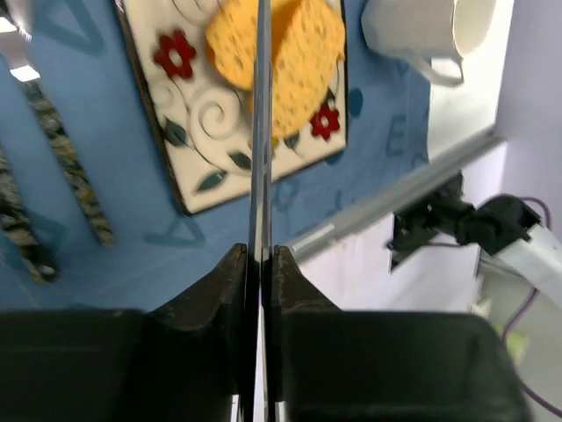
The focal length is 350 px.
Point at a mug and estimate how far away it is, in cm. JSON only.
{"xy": [414, 31], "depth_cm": 33.0}
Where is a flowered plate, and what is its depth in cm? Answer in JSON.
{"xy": [199, 116], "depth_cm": 29.2}
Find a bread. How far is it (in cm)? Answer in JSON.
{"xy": [307, 30], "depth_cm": 26.8}
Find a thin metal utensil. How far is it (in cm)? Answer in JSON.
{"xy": [75, 170], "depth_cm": 24.9}
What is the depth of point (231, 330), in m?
0.09
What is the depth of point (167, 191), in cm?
30.4
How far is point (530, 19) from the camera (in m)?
0.61
